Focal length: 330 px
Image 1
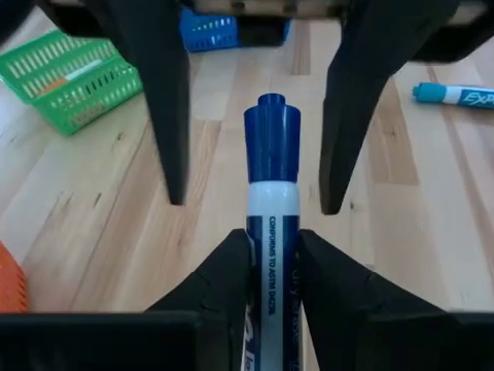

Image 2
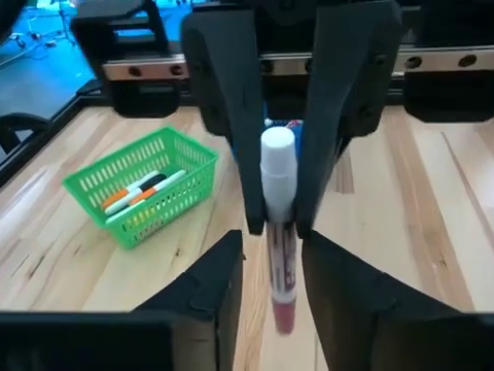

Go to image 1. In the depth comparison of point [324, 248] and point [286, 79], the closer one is point [324, 248].
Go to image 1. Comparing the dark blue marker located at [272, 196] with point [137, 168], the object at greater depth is point [137, 168].
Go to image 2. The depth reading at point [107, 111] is 0.620 metres.
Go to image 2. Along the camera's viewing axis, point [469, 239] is 0.336 metres out.
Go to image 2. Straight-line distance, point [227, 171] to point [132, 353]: 0.419 metres.
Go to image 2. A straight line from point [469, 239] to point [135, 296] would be 0.338 metres long.
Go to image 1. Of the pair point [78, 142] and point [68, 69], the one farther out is point [68, 69].
